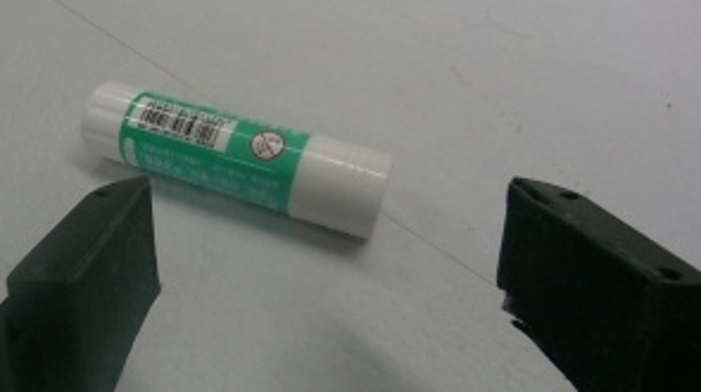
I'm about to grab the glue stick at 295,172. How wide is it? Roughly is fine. 2 centimeters
